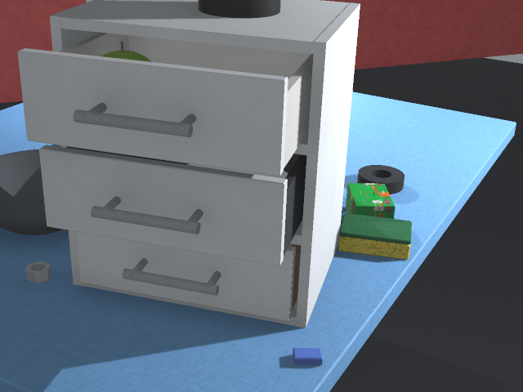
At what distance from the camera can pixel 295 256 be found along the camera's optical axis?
778 millimetres

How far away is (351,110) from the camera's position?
1.477 m

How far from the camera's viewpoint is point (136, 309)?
81.8 cm

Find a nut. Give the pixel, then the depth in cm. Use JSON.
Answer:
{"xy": [37, 272], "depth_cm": 85.5}

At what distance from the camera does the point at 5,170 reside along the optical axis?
3.370 feet

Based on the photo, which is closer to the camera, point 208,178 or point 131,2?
point 208,178

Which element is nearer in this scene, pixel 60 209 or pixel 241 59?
pixel 60 209

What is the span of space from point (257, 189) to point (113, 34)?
0.274 m

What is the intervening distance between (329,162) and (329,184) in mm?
32

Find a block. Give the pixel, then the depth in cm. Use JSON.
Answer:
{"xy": [307, 356], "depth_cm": 73.7}

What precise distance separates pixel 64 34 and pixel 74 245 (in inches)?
9.42

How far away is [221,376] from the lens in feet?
2.360

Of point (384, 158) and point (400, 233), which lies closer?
point (400, 233)

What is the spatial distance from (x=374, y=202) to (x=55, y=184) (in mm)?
448

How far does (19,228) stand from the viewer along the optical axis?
0.922 metres

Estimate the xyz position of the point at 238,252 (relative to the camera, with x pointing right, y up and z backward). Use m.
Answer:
(-0.022, -0.054, -0.699)

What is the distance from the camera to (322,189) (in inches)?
30.26

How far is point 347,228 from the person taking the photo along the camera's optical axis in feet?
3.119

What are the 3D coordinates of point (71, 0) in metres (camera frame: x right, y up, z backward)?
(-1.002, 1.032, -3.884)
